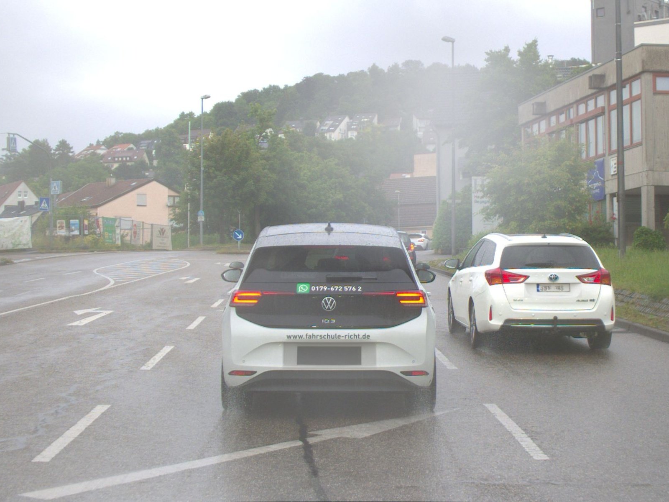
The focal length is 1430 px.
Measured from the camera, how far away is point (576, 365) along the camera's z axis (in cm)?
1666

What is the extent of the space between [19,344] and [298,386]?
8390mm

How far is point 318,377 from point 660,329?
10.6m

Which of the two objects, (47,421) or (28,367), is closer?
(47,421)

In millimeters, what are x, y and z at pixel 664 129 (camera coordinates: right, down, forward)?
(11519, -4216, 49913)

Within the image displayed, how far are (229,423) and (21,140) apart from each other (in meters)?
68.5

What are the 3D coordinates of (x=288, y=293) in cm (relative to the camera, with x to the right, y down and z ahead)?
(-35, 32, 1090)

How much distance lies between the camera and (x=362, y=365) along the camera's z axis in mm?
10806

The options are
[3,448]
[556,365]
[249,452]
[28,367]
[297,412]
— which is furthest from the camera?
[556,365]

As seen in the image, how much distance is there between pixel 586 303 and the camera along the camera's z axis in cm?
1673

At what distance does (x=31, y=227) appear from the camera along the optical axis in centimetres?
7942

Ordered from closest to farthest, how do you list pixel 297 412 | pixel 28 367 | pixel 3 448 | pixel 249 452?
pixel 3 448, pixel 249 452, pixel 297 412, pixel 28 367

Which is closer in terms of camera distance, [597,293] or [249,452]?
[249,452]

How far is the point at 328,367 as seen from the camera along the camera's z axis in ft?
35.3

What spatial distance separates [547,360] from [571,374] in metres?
1.83

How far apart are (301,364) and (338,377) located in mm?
350

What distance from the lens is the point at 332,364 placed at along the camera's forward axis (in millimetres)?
10792

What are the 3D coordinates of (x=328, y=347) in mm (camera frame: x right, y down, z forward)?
(-50, 722, 10774)

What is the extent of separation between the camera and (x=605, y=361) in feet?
54.7

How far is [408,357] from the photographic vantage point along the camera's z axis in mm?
10836

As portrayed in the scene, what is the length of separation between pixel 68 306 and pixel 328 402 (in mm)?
16408

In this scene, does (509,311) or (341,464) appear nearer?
(341,464)

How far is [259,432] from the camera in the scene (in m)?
10.8
